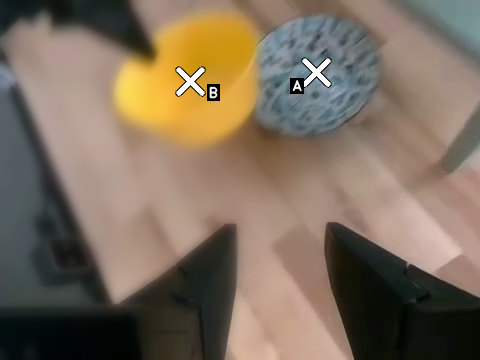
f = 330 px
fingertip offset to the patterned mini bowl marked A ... 5.3 centimetres right, 4.3 centimetres up, 25.1 centimetres forward.
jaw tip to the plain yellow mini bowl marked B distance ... 22.8 centimetres.
